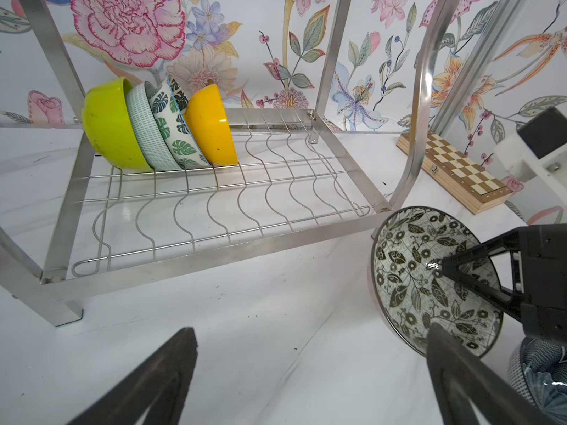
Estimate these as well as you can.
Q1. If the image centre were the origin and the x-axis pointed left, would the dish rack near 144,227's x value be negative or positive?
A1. positive

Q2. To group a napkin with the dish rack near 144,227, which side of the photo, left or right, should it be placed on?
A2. left

